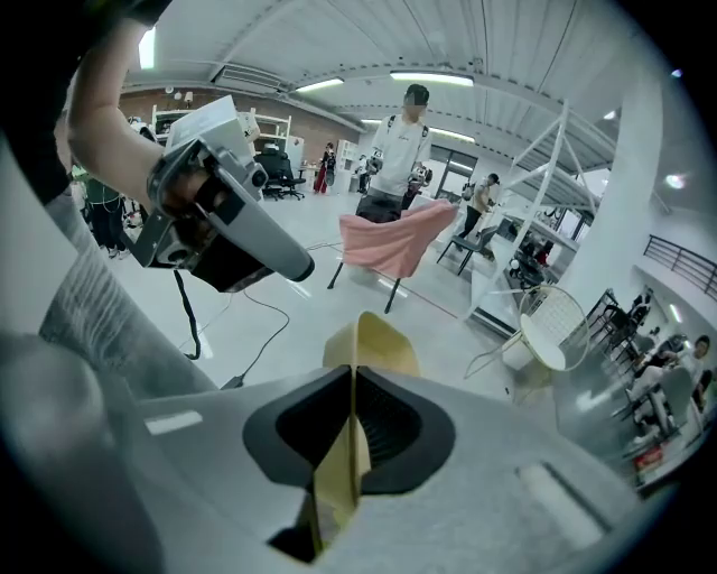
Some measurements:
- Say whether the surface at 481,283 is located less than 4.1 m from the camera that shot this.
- Yes
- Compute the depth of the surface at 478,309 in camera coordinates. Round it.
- 1.4 m
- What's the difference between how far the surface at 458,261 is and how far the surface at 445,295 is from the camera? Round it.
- 0.9 m
